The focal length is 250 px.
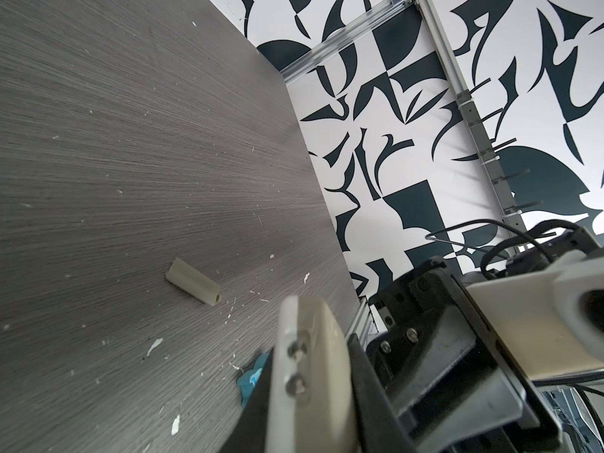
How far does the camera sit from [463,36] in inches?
25.22

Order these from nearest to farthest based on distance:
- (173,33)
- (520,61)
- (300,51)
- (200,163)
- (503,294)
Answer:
(503,294)
(200,163)
(173,33)
(520,61)
(300,51)

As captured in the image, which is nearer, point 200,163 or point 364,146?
point 200,163

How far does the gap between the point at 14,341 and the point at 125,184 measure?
12.6cm

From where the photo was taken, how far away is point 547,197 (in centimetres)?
59.5

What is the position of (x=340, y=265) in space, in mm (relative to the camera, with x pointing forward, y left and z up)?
(693, -108, -98)

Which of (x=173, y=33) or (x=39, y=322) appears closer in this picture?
(x=39, y=322)

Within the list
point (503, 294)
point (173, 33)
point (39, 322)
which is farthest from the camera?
point (173, 33)

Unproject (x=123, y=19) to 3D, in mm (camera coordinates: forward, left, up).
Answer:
(291, 204, 222)

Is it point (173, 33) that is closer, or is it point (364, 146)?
point (173, 33)

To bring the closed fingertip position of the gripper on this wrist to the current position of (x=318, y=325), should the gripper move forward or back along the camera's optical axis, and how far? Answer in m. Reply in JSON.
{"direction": "back", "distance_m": 0.025}

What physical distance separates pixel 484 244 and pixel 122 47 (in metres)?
0.815

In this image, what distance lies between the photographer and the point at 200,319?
26.1 cm

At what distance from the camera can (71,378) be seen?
0.169 metres

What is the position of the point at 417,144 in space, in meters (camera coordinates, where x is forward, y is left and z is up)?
(0.703, -0.334, 0.222)

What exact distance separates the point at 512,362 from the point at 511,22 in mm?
836

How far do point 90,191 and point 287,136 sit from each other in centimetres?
49.9

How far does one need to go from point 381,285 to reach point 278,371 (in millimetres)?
765

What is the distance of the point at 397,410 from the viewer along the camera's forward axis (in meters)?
0.103

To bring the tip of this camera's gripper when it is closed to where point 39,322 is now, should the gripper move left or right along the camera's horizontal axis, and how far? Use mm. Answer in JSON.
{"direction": "left", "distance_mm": 162}

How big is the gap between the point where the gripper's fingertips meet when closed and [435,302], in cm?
8.8

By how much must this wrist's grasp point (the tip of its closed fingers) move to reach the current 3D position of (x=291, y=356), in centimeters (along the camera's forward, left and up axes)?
(-3.0, 0.6, 1.6)

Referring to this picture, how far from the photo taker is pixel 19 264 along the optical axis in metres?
0.164

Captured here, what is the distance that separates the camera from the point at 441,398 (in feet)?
0.384

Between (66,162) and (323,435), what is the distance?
0.249 metres

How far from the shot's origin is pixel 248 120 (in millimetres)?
487

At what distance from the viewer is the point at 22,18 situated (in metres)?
0.203
